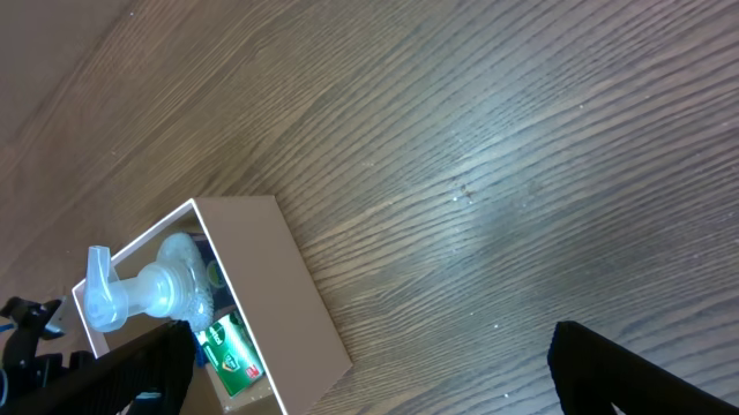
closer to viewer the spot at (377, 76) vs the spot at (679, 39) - The spot at (679, 39)
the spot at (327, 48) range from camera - 0.358 m
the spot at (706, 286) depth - 0.251 m
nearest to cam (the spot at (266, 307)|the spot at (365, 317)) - The spot at (266, 307)
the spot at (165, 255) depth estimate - 0.294 m
